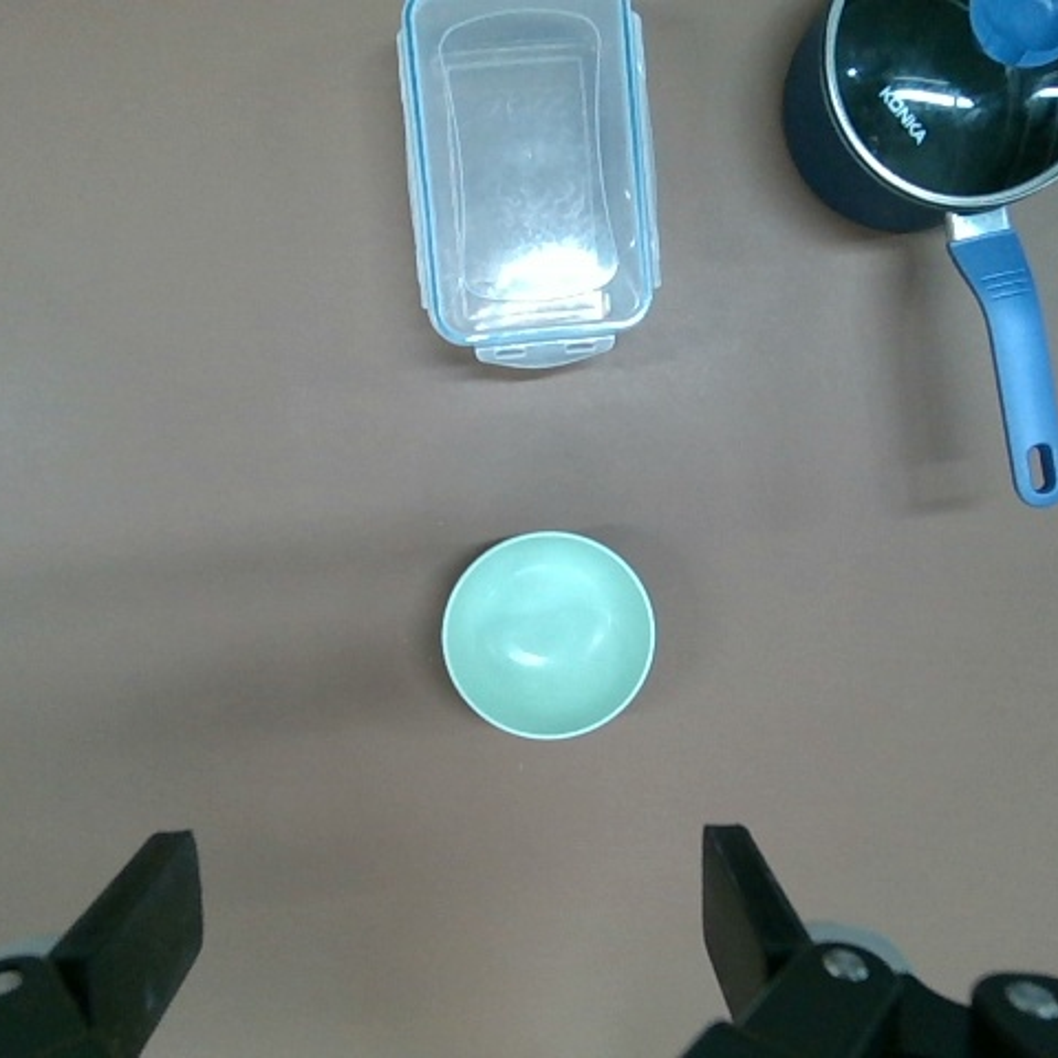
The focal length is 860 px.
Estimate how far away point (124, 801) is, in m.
0.594
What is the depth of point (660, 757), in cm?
59.5
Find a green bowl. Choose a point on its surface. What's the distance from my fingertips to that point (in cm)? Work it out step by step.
Where the fingertips would meet: at (451, 843), depth ~ 16.4 cm
Green bowl: at (545, 635), depth ~ 58.1 cm
Forward = object depth - fingertip depth = 58.1 - 16.4 = 41.7 cm
Right of the fingertips ~ 3.6 cm
Down from the fingertips ~ 1.1 cm
Total distance = sqrt(forward**2 + right**2 + down**2) = sqrt(41.7**2 + 3.6**2 + 1.1**2) = 41.9 cm
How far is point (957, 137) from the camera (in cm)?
47.6
